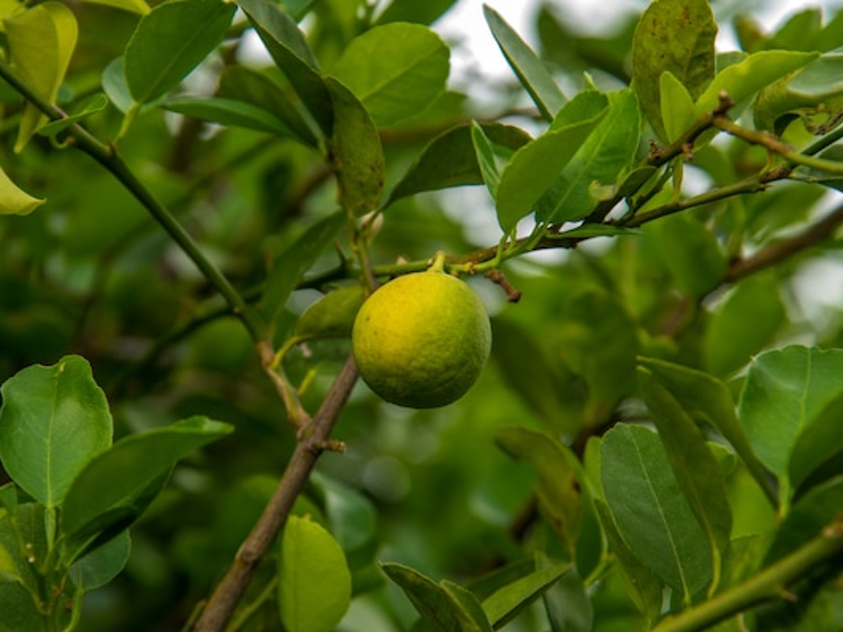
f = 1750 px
**How much distance separates the camera from the unripe lemon in inches? A rough figure will do. Write numbers in words.**
Twenty-three inches

**depth of the green leaf at pixel (691, 464)
Answer in inches. A rough figure will do. Write numbers in words.**
Twenty-one inches

**Between the unripe lemon at pixel (422, 339) and pixel (604, 168), what's the distance in inches? A rough figure will do. Write numbers in words.**
Three inches

**If you stretched a string from the green leaf at pixel (691, 464) straight to pixel (119, 480), how long would it be in inches? A rough figure will do. Write numbers in words.**
Seven inches

**Distance of pixel (686, 129) from the lens in inches? A rough figure will do. Write numbers in words.**
Twenty-three inches

**i need the depth for pixel (837, 144)
Answer in inches. A rough figure will do. Write numbers in words.**
Twenty-four inches

